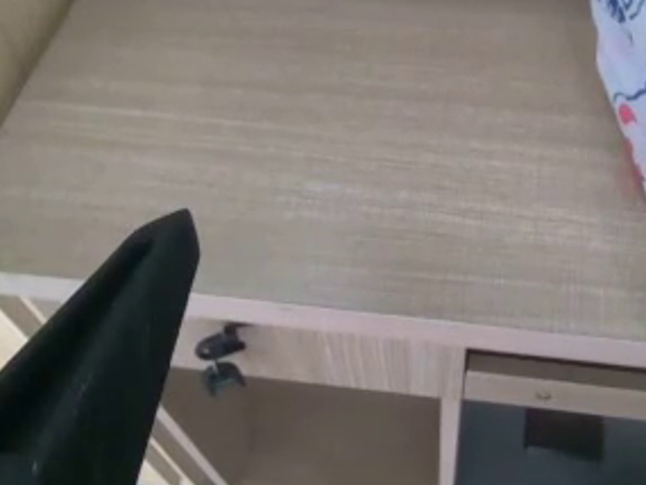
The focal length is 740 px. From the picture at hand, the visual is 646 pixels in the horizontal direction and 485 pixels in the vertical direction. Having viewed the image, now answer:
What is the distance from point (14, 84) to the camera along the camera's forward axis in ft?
1.821

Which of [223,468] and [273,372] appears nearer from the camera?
[273,372]

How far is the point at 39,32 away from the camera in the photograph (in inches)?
22.38

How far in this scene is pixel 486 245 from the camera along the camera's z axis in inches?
16.70

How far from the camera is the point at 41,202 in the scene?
472mm

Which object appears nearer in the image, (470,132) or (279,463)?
(470,132)

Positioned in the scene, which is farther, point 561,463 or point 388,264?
point 561,463

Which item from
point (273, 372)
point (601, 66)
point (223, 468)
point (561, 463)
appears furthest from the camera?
point (561, 463)

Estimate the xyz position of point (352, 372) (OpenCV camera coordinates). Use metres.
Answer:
(0.022, 0.091, 0.519)

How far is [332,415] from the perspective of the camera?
973 millimetres

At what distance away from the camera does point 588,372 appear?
0.469m

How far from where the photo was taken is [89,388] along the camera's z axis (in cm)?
9.3

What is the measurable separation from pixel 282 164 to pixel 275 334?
106mm

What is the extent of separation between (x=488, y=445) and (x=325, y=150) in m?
0.729

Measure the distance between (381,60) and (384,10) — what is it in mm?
53

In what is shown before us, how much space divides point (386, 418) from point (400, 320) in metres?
0.589

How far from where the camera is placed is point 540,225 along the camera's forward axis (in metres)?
0.429

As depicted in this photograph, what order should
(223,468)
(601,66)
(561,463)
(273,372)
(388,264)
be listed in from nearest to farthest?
(388,264)
(601,66)
(273,372)
(223,468)
(561,463)

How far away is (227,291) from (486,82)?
0.734ft

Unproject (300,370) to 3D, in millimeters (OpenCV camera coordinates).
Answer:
(-14, 90, 528)

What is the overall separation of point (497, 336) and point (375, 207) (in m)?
0.107

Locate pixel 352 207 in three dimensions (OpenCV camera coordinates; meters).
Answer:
(0.019, -0.020, 0.449)

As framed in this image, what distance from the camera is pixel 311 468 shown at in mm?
945
